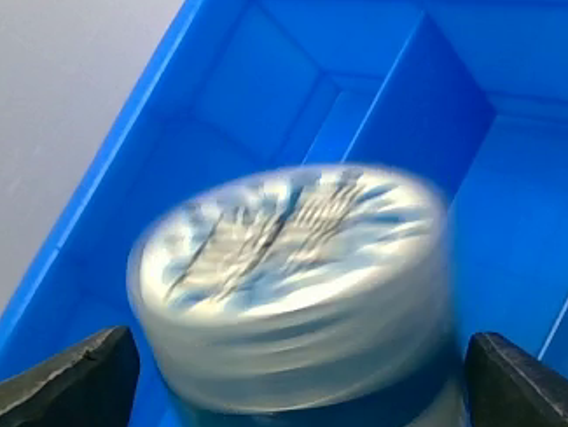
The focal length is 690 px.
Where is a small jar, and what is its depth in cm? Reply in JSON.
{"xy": [299, 403], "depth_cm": 11.7}
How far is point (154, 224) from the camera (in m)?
0.26
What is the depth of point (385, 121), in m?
0.21
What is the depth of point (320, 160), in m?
0.29
